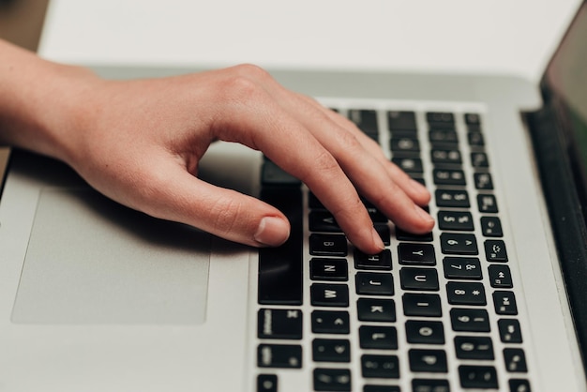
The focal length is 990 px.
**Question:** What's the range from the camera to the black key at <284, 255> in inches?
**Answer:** 17.2

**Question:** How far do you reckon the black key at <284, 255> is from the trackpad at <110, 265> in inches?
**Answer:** 3.0

